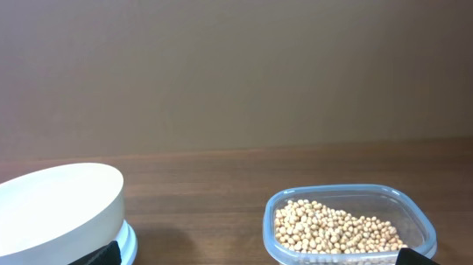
Question: Lateral offset direction of the white bowl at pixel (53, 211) relative to the TCP: left or right?
Answer: left

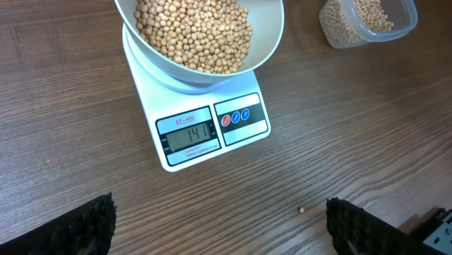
Question: Lateral offset direction of the scale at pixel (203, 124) relative to the TCP: left or right?
Answer: left

